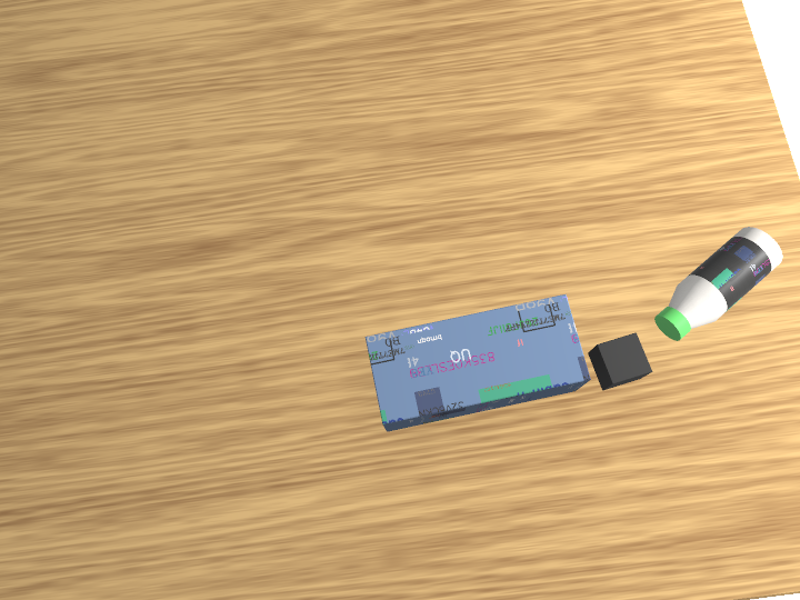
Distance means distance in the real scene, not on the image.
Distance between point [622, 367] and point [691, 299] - 0.090 m
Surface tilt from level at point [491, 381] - 0°
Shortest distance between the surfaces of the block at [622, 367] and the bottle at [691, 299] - 0.030 m
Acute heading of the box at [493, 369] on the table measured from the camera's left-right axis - 12°
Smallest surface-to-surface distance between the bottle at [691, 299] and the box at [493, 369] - 0.086 m
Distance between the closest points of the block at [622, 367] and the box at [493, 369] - 0.022 m
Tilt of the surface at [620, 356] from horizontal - 0°
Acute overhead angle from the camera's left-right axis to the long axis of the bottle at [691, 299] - 40°
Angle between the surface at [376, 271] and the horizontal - 0°
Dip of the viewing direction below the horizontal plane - 73°
